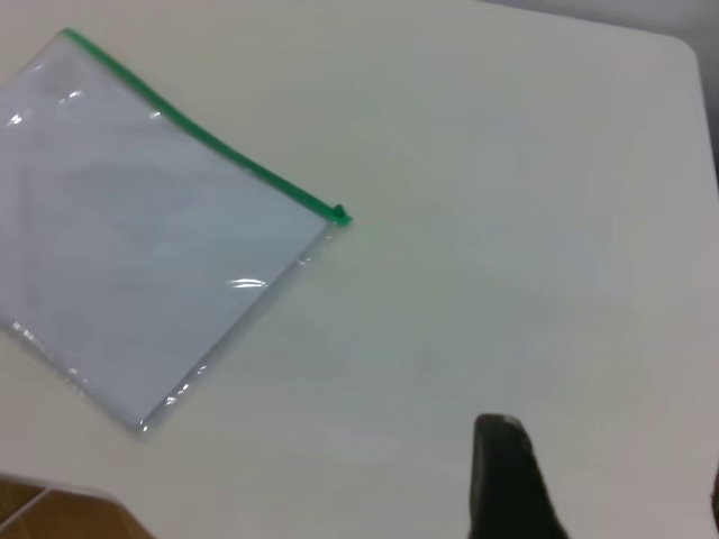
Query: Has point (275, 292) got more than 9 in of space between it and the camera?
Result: Yep.
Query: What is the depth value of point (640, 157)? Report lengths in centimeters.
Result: 58.8
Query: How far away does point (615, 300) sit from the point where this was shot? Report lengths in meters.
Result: 0.511
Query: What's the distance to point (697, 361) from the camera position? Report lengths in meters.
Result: 0.490
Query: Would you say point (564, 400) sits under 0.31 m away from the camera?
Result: Nope.
